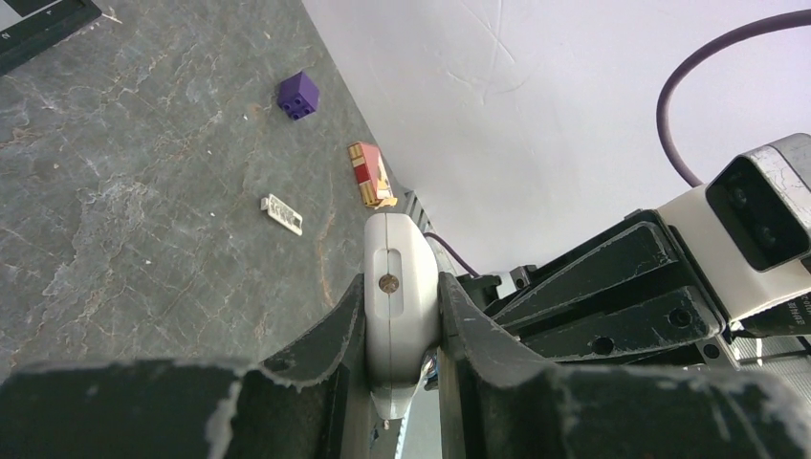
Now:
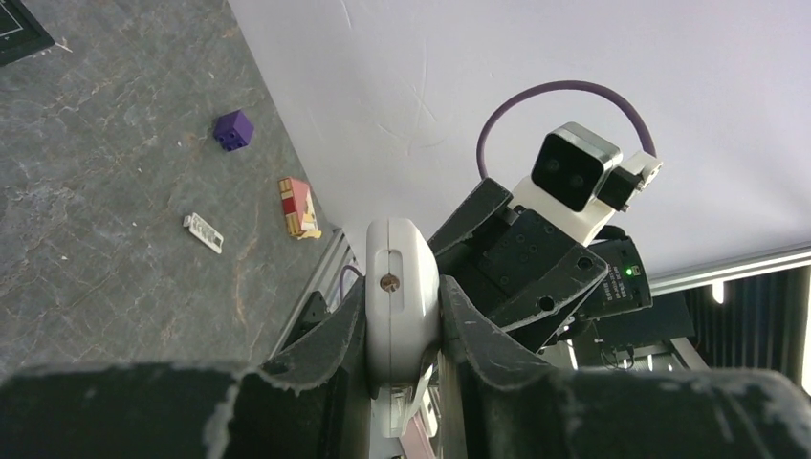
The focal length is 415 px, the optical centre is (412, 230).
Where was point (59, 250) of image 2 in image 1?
[142, 253]
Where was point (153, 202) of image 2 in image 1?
[228, 187]
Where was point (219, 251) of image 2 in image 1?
[300, 233]
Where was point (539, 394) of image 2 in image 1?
on the gripper
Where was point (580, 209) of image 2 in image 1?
moved
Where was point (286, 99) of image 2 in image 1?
[345, 55]
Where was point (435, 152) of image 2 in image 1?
[515, 97]
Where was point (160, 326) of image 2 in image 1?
[253, 323]
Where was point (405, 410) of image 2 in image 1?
moved
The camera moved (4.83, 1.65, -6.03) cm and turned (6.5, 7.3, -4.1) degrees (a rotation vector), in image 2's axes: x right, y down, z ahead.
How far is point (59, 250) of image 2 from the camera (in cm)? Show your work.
Match in image 1: (142, 253)
Lens distortion: small
With the camera's turn undone = (142, 253) rotated by (-6.5, -7.3, 4.1) degrees = (53, 282)
Parallax in y = 282 - 250 = 32 px
Pixels from centre = 282 - 230 = 52 px
Depth = (focal length × move down - pixels from centre × move ahead) / parallax = (415 × 1.65 - 52 × (-6.03)) / 32 = (684.75 - (-313.56)) / 32 = 998.31 / 32 = 31.2 cm
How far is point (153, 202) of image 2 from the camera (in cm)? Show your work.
Match in image 1: (228, 187)
Lens distortion: small
With the camera's turn undone = (228, 187) rotated by (-6.5, -7.3, 4.1) degrees = (164, 217)
Parallax in y = 217 - 202 = 15 px
Pixels from centre = 217 - 230 = -13 px
Depth = (focal length × move down - pixels from centre × move ahead) / parallax = (415 × 1.65 - (-13) × (-6.03)) / 15 = (684.75 - 78.39) / 15 = 606.36 / 15 = 40.4 cm
